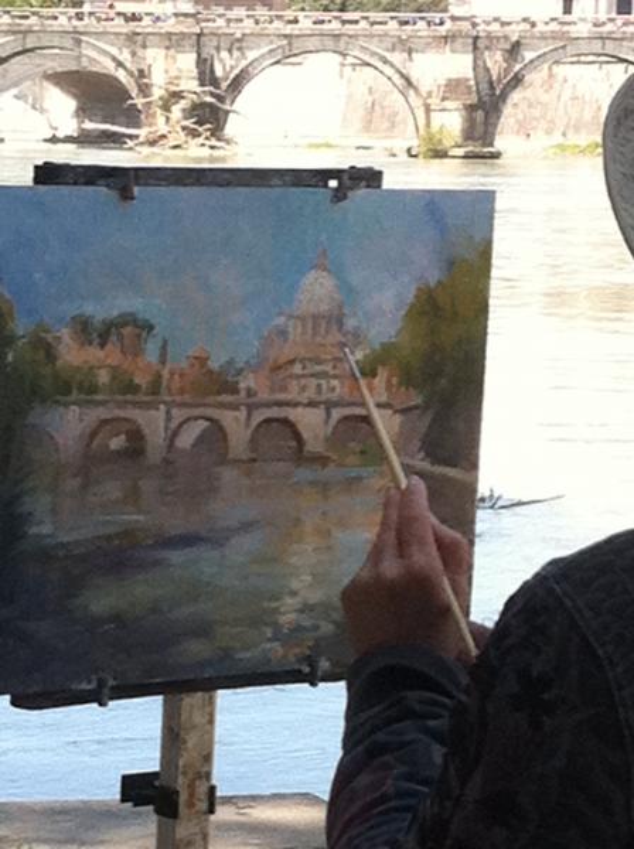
The depth of the paintbrush at (x=404, y=484) is two hundred forty-one centimetres.
